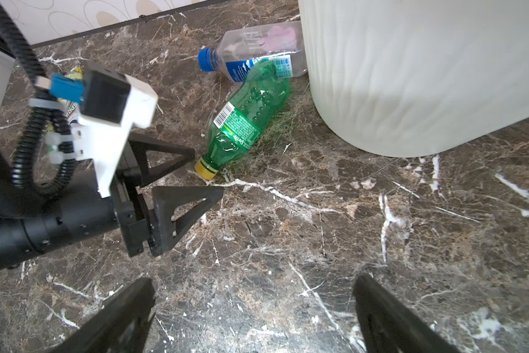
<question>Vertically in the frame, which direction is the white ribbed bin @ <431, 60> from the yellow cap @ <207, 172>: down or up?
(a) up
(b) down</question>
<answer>a</answer>
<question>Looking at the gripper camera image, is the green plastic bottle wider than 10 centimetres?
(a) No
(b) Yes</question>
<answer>a</answer>
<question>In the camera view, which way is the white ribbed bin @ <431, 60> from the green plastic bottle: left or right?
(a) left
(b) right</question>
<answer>b</answer>
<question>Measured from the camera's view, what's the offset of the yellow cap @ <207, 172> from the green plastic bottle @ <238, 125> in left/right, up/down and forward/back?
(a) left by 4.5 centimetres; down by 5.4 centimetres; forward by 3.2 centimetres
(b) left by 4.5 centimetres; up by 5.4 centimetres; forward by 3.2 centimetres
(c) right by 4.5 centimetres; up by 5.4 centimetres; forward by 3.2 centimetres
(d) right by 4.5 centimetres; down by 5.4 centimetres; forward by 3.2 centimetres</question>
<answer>a</answer>
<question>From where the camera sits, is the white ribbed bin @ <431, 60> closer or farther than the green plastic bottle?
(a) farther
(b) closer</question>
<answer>b</answer>
